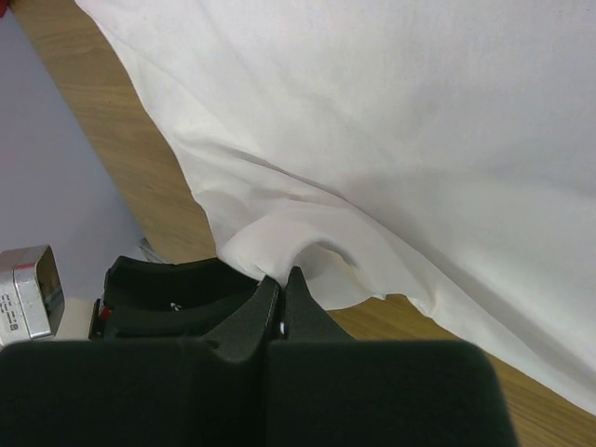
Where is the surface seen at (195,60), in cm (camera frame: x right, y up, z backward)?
(-6.7, 10.4, -23.0)

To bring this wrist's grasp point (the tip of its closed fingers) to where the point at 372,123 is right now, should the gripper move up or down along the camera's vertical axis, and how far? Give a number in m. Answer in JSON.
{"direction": "up", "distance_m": 0.067}

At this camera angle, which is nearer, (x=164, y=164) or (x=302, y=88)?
(x=302, y=88)

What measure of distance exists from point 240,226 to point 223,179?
0.041 metres

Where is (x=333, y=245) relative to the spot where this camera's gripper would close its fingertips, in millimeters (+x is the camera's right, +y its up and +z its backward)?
(21, 11, -18)

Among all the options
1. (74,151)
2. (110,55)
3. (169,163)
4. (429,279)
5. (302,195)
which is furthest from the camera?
(74,151)

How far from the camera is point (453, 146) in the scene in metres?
0.148

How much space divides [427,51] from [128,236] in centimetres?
64.0

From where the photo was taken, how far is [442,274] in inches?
7.51

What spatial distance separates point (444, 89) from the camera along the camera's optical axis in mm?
137

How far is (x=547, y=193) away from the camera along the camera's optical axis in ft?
0.439

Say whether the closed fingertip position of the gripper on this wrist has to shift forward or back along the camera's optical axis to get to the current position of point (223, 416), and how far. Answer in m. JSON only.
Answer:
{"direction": "back", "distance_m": 0.102}

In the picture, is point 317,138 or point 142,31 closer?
point 317,138

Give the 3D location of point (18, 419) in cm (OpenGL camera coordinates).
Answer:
(-2.4, -1.6, -3.0)

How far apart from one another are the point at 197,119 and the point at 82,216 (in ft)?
1.402

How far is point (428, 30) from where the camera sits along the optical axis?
0.128 meters

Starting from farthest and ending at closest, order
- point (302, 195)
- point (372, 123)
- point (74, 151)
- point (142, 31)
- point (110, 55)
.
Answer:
point (74, 151), point (110, 55), point (142, 31), point (302, 195), point (372, 123)

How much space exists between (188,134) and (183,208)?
131 millimetres

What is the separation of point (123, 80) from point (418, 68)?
0.279 meters

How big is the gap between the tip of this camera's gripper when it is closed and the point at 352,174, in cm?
7.5

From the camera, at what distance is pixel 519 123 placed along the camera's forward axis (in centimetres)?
12.6

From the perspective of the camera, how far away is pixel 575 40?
0.341 ft

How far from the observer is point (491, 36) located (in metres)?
0.117

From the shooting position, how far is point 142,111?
1.085 feet

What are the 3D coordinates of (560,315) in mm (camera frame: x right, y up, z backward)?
(115, -40, -160)

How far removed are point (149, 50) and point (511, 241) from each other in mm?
261

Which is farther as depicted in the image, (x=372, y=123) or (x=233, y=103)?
(x=233, y=103)
